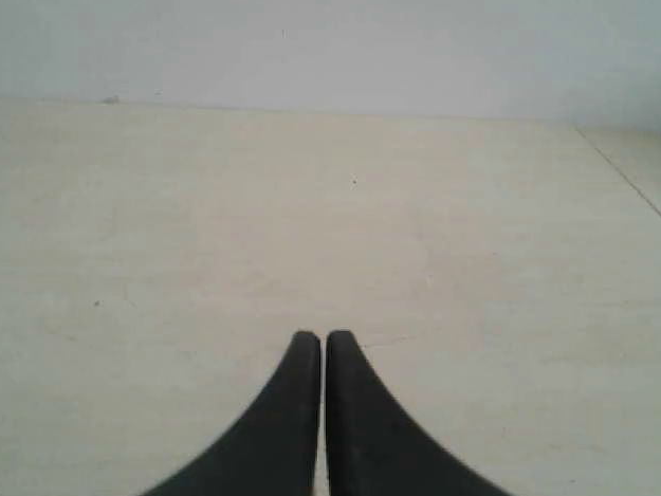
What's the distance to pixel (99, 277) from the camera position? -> 37.4cm, roughly.
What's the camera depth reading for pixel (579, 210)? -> 50.1cm, roughly.
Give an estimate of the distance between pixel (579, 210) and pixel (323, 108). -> I'd say 31.9cm.
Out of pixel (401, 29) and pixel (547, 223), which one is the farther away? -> The farther one is pixel (401, 29).
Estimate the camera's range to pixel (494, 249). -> That's 43.9cm.
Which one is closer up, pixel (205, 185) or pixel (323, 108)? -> Pixel (205, 185) is the nearer one.
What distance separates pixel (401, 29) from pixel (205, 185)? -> Roughly 29.5cm.
